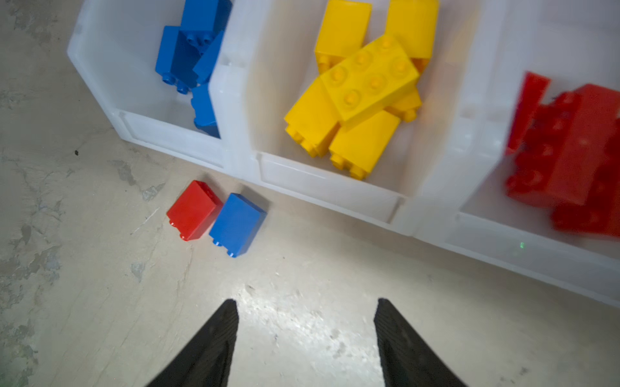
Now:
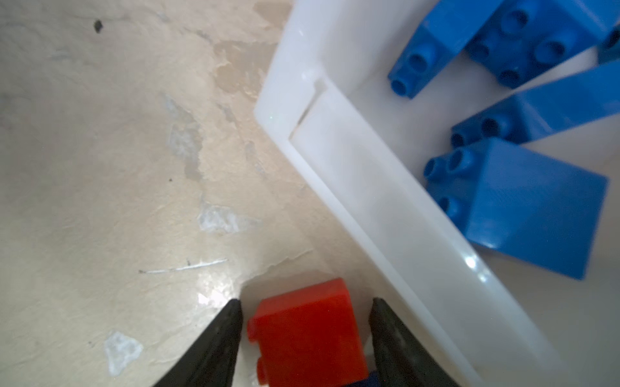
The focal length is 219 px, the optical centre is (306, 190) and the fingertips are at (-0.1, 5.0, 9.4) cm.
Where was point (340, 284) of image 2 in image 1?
[195, 182]
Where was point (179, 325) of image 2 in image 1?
[153, 245]
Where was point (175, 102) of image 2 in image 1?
[114, 160]
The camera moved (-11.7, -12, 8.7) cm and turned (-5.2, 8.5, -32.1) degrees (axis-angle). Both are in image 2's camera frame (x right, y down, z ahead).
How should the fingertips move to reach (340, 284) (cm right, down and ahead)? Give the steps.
Match in image 1: (195, 182)
Lens distortion: small
Corrected for the turn = (195, 182) rotated by (5.2, -8.5, 32.1) degrees = (180, 87)
Shift in y = 87 - 284 = -197 px
Pixels from centre = 87 - 190 = -103 px
Depth = (focal length * move down - pixels from centre * move ahead) / shift = (219 * (-12) - (-103) * 8.7) / (-197) = (-2628 - (-896.1)) / (-197) = -1731.9 / (-197) = 8.8 cm
Right of the camera ≈ 1.4 cm
Down from the camera ≈ 3.5 cm
From the fingertips = (right, down, depth) - fingertips = (1.4, 3.5, 8.8) - (-0.1, 5.0, 9.4) = (1.5, -1.5, -0.6) cm
Between the fingers? maybe
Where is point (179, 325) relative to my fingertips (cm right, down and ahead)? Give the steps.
Match in image 1: (153, 245)
Lens distortion: small
Corrected for the turn = (153, 245) rotated by (5.2, -8.5, 32.1) degrees = (99, 121)
Shift in y = 121 - 325 = -204 px
Pixels from centre = 121 - 190 = -69 px
Depth = (focal length * move down - pixels from centre * move ahead) / shift = (219 * (-12) - (-69) * 8.7) / (-204) = (-2628 - (-600.3)) / (-204) = -2027.7 / (-204) = 9.9 cm
Right of the camera ≈ -5.8 cm
Down from the camera ≈ 5.8 cm
From the fingertips = (right, down, depth) - fingertips = (-5.8, 5.8, 9.9) - (-0.1, 5.0, 9.4) = (-5.7, 0.8, 0.5) cm
Between the fingers? no
